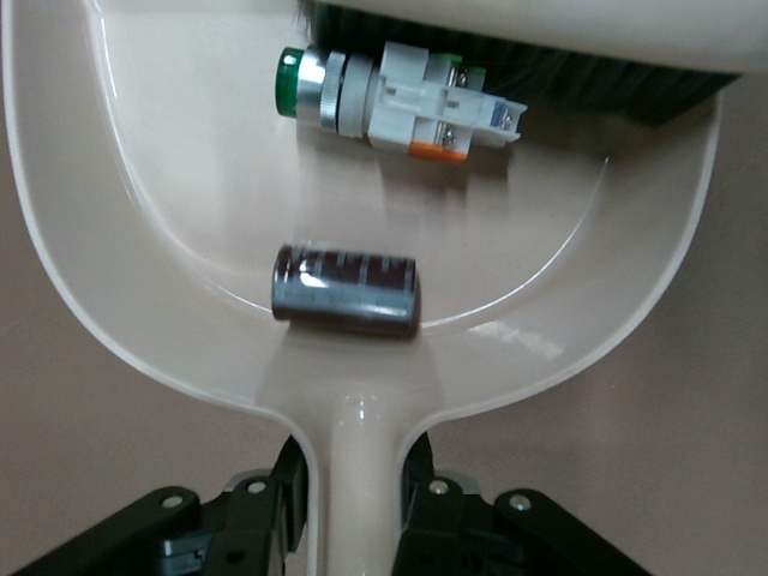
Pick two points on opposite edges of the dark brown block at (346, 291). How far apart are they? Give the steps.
Physical size: about 3.0 cm
Edge pixels: (342, 328), (351, 252)
Size in the image = sqrt((351 - 342)^2 + (328 - 252)^2) = 77 px
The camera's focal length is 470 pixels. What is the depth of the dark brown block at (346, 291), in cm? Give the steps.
Depth = focal length * physical size / size in the image = 470 * 3.0 / 77 = 18.3 cm
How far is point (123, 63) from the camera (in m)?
0.185
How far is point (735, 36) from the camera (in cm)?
11.3
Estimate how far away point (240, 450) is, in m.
0.208
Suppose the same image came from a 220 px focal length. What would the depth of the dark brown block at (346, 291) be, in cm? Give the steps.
Depth = focal length * physical size / size in the image = 220 * 3.0 / 77 = 8.6 cm
